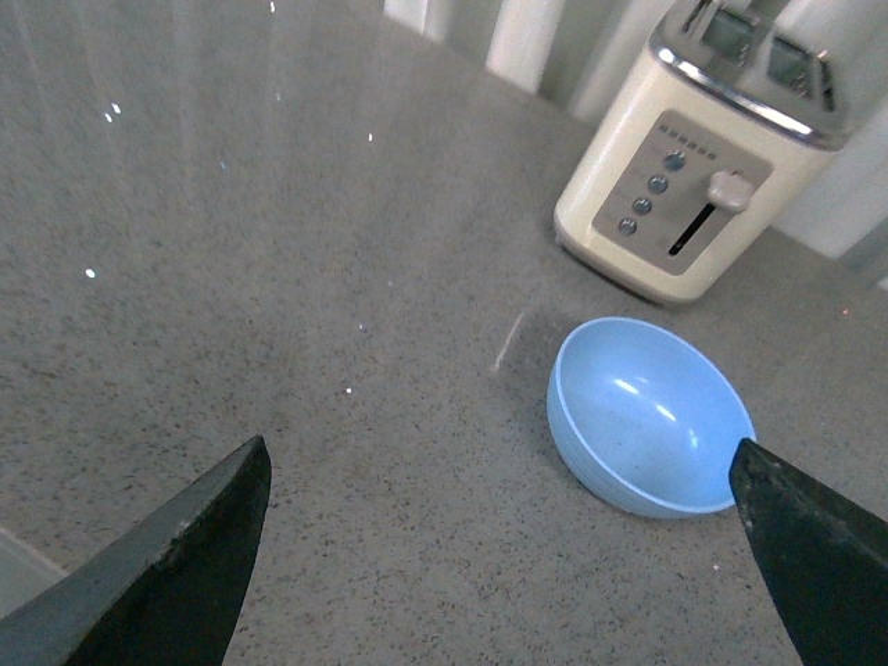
Operator: tcp to the blue bowl at 648,423 along the approach axis, how far
Give it in cm.
Robot: 22.8 cm.
Operator: left or right of the jaws: the blue bowl at 648,423
Robot: Right.
